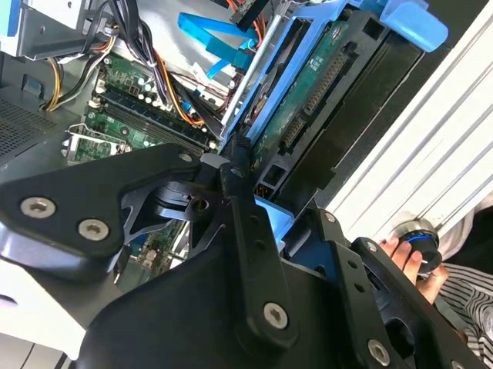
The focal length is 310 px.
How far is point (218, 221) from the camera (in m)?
0.10
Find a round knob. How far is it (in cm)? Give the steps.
Pixel: (420, 241)
Edge pixels: (405, 220), (436, 266)
Span in the image = sqrt((436 - 405)^2 + (266 - 220)^2) = 55 px
True span ≈ 7.7 cm
Distance = focal length * true span / span in the image = 310 * 7.7 / 55 = 43.4 cm
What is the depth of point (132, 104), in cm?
35.4
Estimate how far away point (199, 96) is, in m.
0.32
